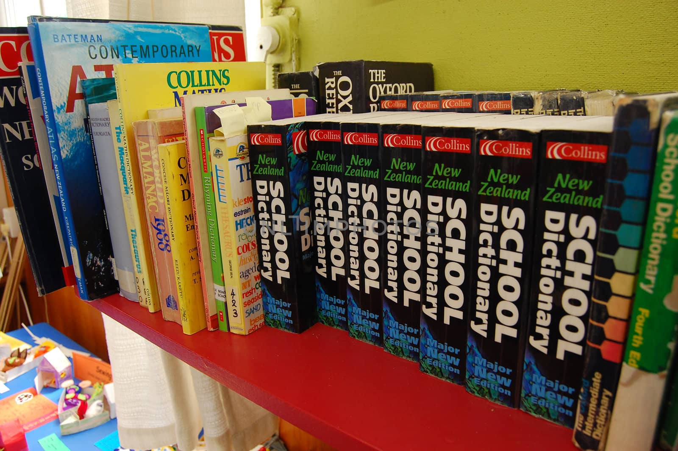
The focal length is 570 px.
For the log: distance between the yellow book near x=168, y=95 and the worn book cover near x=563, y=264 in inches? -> About 14.9 in
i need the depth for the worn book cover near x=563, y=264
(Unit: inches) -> About 13.7 in
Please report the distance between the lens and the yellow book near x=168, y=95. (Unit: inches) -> About 20.9 in
